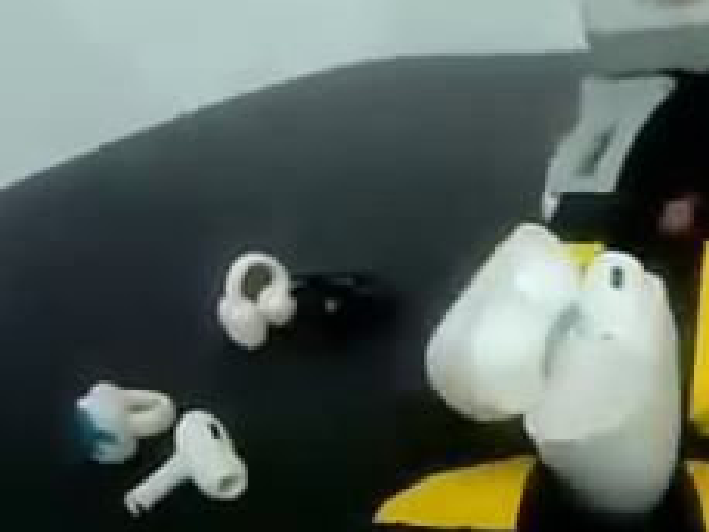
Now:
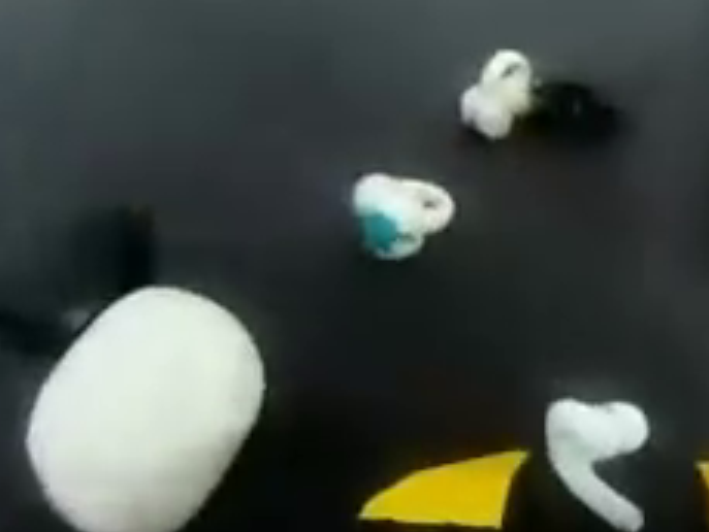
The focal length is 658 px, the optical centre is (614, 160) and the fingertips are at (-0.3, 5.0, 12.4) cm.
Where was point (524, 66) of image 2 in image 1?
[278, 269]
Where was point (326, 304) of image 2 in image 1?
[56, 509]
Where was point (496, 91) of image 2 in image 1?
[246, 297]
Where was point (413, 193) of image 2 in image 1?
[130, 398]
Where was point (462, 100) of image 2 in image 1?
[218, 311]
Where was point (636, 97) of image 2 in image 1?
[417, 285]
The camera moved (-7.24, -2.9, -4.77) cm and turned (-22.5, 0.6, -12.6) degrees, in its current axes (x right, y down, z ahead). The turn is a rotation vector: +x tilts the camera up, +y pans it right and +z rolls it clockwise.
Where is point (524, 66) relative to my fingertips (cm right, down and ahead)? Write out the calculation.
Same point in image 1: (278, 269)
Lens distortion: too large to triangulate
Depth by eye ≈ 22.7 cm
Right of the camera = (x - centre x) × depth / focal length = (524 - 614) × 22.7 / 658 = -3.1 cm
Down from the camera = (y - centre y) × depth / focal length = (66 - 160) × 22.7 / 658 = -3.2 cm
Offset = (right, down, depth) - fingertips = (-3.1, -3.2, 22.7) - (-0.3, 5.0, 12.4) = (-2.8, -8.2, 10.3) cm
Would the fingertips close on that exact spot? no
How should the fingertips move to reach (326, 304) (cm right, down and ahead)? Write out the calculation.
Same point in image 1: (56, 509)
Lens distortion: too large to triangulate
Depth by eye ≈ 15.9 cm
Right of the camera ≈ -7.6 cm
Down from the camera ≈ 3.8 cm
Offset = (right, down, depth) - fingertips = (-7.6, 3.8, 15.9) - (-0.3, 5.0, 12.4) = (-7.3, -1.2, 3.5) cm
Would the fingertips close on that exact spot? no
